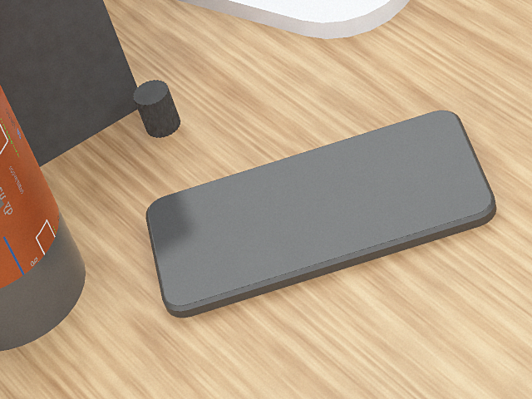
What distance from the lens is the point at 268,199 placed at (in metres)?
0.760

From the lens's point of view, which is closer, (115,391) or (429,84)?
(115,391)

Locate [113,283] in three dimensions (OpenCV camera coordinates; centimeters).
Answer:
(-7.3, 4.0, 75.7)

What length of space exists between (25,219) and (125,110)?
147 millimetres

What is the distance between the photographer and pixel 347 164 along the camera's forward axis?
30.08 inches

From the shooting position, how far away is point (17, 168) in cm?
69.4

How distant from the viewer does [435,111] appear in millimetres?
775

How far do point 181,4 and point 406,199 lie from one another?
223mm

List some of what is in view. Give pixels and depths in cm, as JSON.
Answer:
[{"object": "phone", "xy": [317, 213], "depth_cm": 74.6}]

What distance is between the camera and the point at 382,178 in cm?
75.2

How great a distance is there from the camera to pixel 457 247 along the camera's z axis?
2.369 feet

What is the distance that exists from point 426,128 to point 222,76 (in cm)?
13.1

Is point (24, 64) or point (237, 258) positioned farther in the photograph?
point (24, 64)

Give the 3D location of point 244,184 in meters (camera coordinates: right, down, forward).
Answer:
(-0.010, -0.007, 0.771)

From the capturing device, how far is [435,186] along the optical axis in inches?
29.13

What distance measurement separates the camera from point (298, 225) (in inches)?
29.26

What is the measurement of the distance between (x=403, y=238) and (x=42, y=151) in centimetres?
21.0

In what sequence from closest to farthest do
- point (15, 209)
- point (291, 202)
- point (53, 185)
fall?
point (15, 209) < point (291, 202) < point (53, 185)
